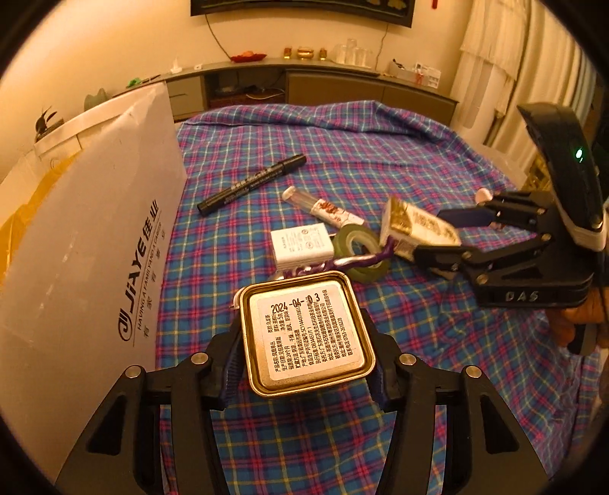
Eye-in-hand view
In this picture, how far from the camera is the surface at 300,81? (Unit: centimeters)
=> 105.1
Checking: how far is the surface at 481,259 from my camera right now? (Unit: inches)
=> 4.5
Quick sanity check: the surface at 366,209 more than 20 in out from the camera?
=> No.
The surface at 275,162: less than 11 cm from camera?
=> No.
